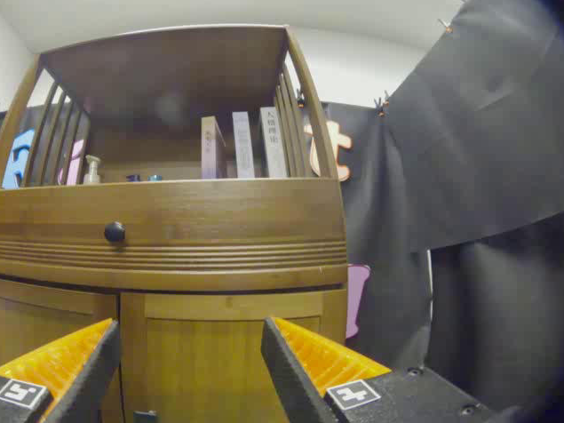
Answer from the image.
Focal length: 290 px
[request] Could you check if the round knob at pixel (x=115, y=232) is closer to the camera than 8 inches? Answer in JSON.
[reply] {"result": false}
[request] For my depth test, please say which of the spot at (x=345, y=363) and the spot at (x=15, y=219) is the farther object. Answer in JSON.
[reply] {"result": "spot at (x=15, y=219)"}
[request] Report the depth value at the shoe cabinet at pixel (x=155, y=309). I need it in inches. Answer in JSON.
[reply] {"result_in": 11.1}
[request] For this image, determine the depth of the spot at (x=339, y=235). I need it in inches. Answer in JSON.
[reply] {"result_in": 13.7}
